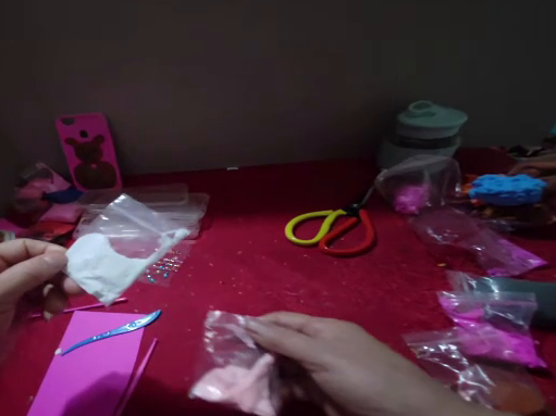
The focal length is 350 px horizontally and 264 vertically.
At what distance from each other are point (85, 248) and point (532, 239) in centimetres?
43.3

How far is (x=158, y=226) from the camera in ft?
0.677

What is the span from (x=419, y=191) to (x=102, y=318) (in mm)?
394

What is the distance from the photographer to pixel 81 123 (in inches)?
17.73

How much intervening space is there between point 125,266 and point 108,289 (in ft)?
0.067

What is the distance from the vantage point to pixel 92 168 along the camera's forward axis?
1.567 feet

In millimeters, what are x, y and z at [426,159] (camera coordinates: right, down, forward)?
(167, -77, 519)

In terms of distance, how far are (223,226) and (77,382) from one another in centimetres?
27.6

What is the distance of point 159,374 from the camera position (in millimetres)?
263

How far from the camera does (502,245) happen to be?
1.411ft

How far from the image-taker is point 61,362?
25.8 cm

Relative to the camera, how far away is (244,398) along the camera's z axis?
0.213 m

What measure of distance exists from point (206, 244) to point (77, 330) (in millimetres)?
190

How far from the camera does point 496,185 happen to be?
0.429m

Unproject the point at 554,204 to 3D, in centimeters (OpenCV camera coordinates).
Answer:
(24.7, -0.1, 44.6)

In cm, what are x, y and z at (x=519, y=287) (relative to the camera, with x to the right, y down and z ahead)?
(18.8, 9.1, 37.4)

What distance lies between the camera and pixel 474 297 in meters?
0.357

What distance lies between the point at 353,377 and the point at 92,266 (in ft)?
0.538
